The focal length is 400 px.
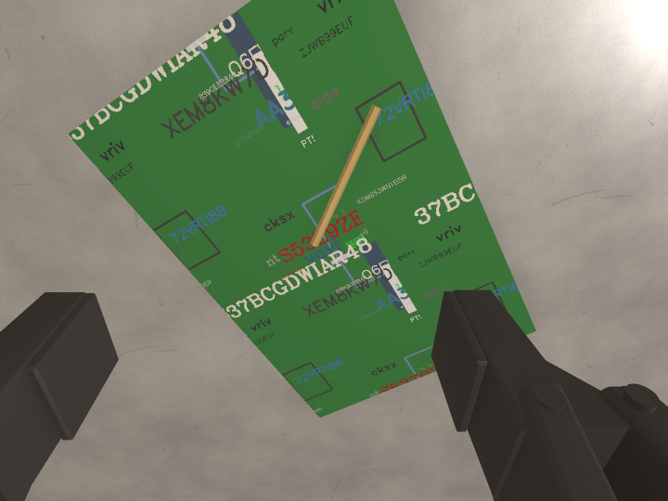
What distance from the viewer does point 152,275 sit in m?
0.23

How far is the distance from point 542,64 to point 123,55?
0.19m

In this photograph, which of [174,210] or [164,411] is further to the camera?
[164,411]

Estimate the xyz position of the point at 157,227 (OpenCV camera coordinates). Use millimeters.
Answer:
(-90, -12, 202)

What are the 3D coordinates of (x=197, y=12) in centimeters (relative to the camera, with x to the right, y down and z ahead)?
(-5.9, -10.2, 17.0)

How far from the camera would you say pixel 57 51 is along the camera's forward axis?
0.580ft

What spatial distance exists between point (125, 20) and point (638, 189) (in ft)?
0.86

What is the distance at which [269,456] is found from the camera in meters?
0.32

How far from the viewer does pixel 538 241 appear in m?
0.22

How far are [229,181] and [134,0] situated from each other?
0.08m

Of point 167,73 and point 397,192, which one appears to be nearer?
point 167,73

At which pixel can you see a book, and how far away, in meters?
(271,174), 0.189 meters

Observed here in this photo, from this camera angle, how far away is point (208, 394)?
0.28 m

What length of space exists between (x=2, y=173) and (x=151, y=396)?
0.17m

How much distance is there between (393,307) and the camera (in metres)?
0.23

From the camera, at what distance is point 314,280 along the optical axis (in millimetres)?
218

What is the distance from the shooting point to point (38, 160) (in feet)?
0.66

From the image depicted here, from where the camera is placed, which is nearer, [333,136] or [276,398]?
[333,136]
